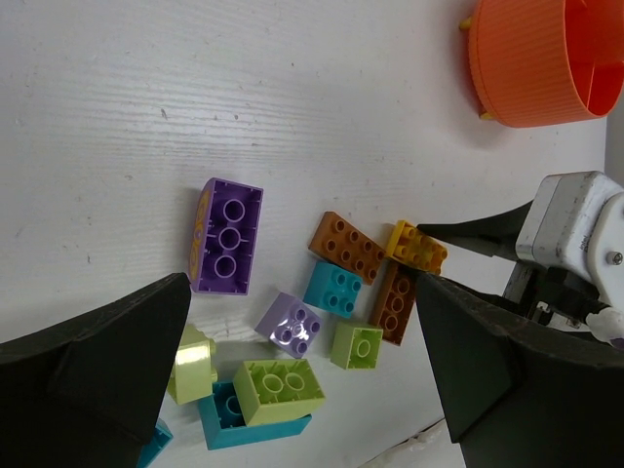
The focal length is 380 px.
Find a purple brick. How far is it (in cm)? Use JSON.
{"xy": [228, 209], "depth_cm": 22.2}
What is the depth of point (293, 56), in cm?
25.7
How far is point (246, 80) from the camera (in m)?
0.238
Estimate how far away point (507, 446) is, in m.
0.081
